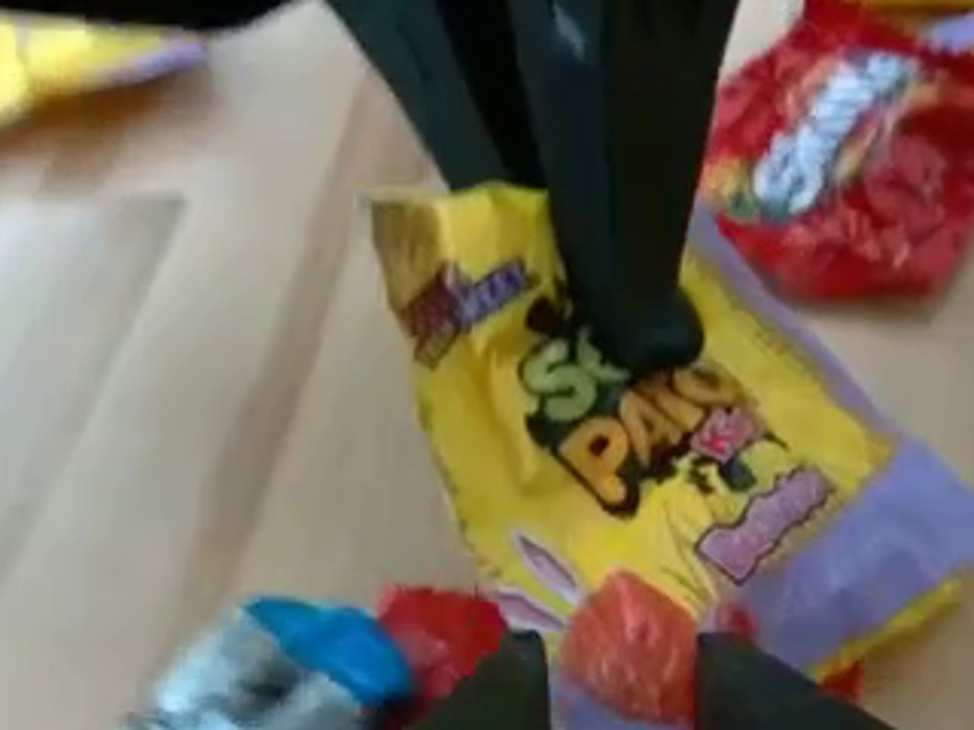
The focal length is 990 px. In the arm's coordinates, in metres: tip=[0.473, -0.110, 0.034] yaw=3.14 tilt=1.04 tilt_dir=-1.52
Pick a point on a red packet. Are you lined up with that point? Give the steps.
Red packet: pixel (622, 661)
Spot straight below the gripper: (623, 674)
Gap right in the image ≈ 0.000 m
Gap up in the image ≈ 0.001 m
Image right, in the arm's axes = (cos(yaw), sin(yaw)) = (cos(3.14), sin(3.14)) = (-1.000, 0.002)
Image up, in the arm's axes = (-sin(yaw), cos(yaw)) = (-0.002, -1.000)
Move = gap right × image right + gap up × image up = 0.000 × (-1.000, 0.002) + 0.001 × (-0.002, -1.000) = (0.000, -0.001) m
New position = tip + move = (0.473, -0.110) + (0.000, -0.001) = (0.473, -0.111) m
Distance to move = √(0.000² + (-0.001)²) = 0.001 m
Lined up (within 0.02 m)? 0.001 < 0.02, so yes
